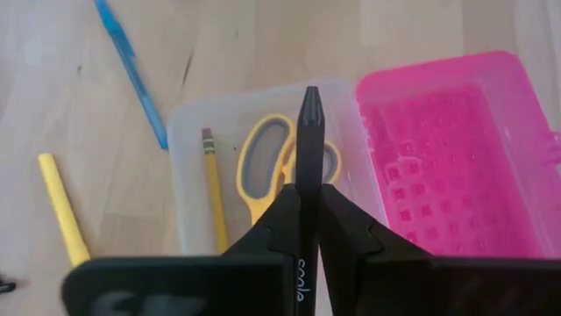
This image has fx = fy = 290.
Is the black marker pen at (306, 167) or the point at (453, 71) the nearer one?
The black marker pen at (306, 167)
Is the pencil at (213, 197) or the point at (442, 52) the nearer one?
The pencil at (213, 197)
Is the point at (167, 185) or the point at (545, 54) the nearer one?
The point at (167, 185)
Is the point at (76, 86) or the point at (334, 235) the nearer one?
The point at (334, 235)
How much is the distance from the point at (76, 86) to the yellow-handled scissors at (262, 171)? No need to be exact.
17 centimetres
